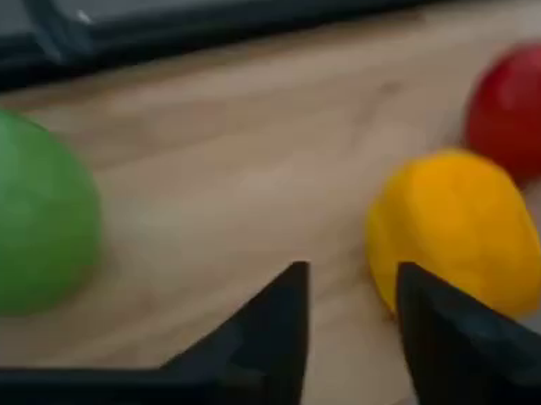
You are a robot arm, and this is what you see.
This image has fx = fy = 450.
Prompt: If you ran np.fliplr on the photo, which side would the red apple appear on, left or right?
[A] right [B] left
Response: B

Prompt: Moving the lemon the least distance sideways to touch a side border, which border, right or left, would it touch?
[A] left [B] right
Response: B

